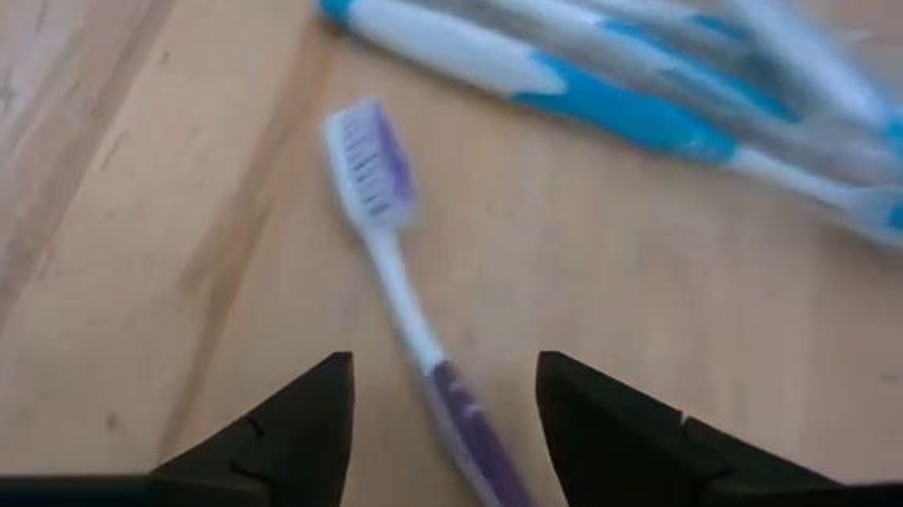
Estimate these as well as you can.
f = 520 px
After turning the image 90 degrees clockwise, is the blue-bristled toothbrush seen at (627, 50) below or above the white toothbrush seen at (366, 153)? Below
If you cropped inward from the right edge of this photo, which would be cut off first, the white toothbrush seen at (366, 153) or the blue-bristled toothbrush seen at (627, 50)? The blue-bristled toothbrush
If objects in the photo were listed from top to bottom, which of the white toothbrush seen at (366, 153) or the blue-bristled toothbrush seen at (627, 50) would come later? The white toothbrush
